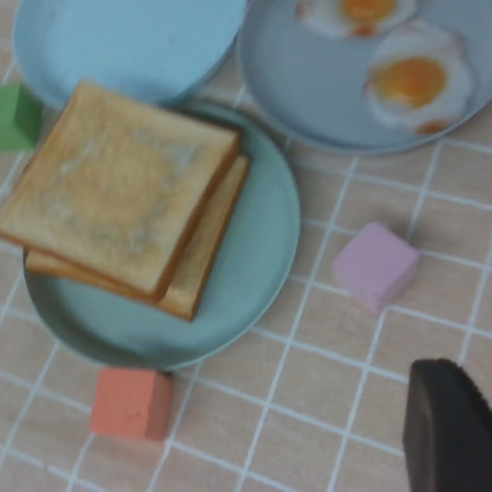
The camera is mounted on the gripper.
**Question:** Teleop here, how wide is the orange-red block at pixel <134, 390> so I can set the jaws? (Unit: inches) Use a full sentence.
**Answer:** The breadth of the orange-red block at pixel <134, 390> is about 1.7 inches.

**Question:** Please tell me the depth of the green cube at pixel <6, 111> as seen from the camera. (Unit: inches) Use a full sentence.
**Answer:** Looking through the camera, the green cube at pixel <6, 111> is about 17.5 inches away.

**Question:** Tell me the width of the pink cube at pixel <374, 265> in the real world. (Unit: inches) Use a full sentence.
**Answer:** The pink cube at pixel <374, 265> is approximately 1.6 inches in width.

